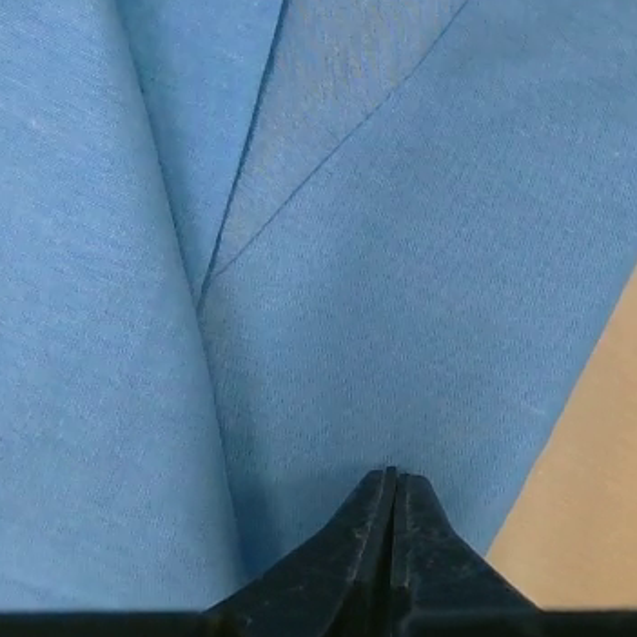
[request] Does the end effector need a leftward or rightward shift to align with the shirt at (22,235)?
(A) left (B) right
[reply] (A)
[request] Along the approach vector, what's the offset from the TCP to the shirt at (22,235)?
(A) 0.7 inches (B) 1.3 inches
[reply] (A)
